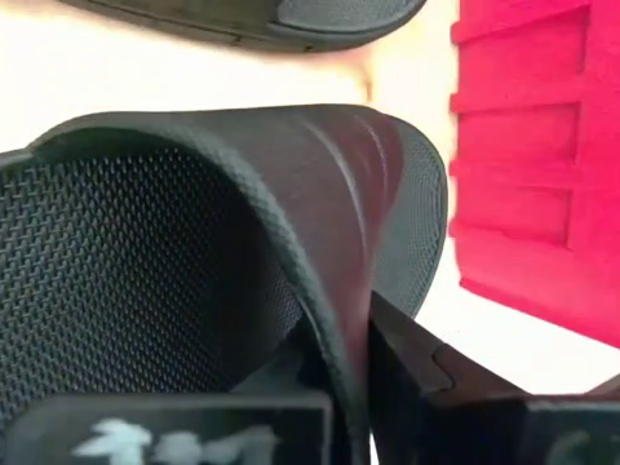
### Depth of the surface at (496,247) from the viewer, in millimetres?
~205 millimetres

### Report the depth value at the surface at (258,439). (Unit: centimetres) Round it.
~3 centimetres

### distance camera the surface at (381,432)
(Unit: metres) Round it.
~0.08 metres

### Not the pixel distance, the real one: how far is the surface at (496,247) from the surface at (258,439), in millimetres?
~195 millimetres

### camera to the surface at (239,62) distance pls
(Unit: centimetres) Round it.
~16 centimetres

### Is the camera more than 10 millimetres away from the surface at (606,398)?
Yes

